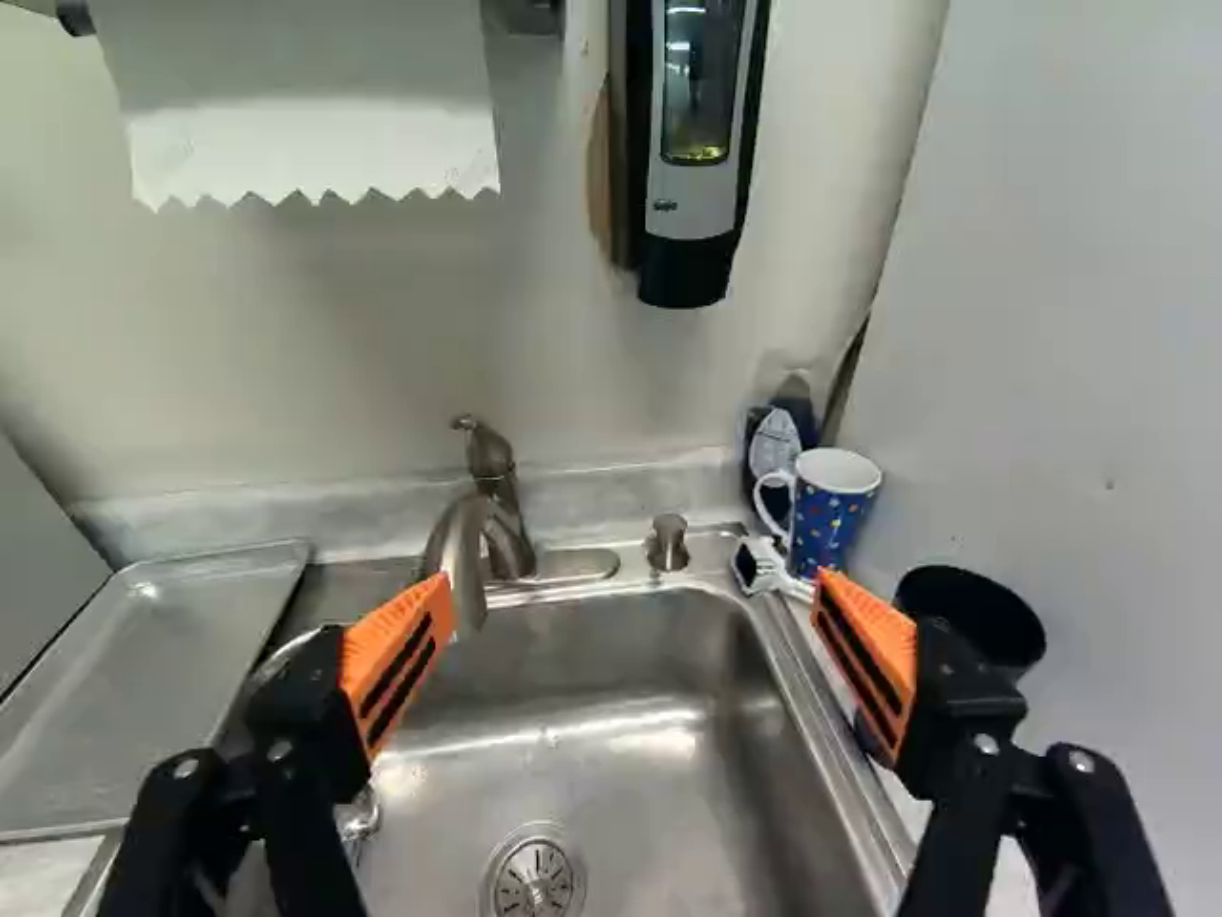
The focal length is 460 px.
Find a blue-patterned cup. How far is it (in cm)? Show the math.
Pixel: (837, 482)
Endpoints: (778, 534), (880, 478)
Span in the image = sqrt((880 - 778)^2 + (534 - 478)^2) = 116 px
Real span ≈ 13.4 cm
Distance = focal length * real span / span in the image = 460 * 13.4 / 116 = 53.1 cm
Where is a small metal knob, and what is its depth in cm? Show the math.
Pixel: (669, 554)
Endpoints: (668, 514), (668, 570)
Span in the image = 570 - 514 = 56 px
Real span ≈ 7.2 cm
Distance = focal length * real span / span in the image = 460 * 7.2 / 56 = 59.1 cm
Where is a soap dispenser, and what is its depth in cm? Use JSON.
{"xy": [694, 52], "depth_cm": 32.2}
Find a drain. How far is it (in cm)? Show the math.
Pixel: (537, 874)
Endpoints: (489, 870), (583, 870)
Span in the image = 583 - 489 = 94 px
Real span ≈ 10.4 cm
Distance = focal length * real span / span in the image = 460 * 10.4 / 94 = 50.9 cm
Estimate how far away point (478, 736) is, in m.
0.59
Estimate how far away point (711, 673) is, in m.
0.59
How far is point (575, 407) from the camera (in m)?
0.58
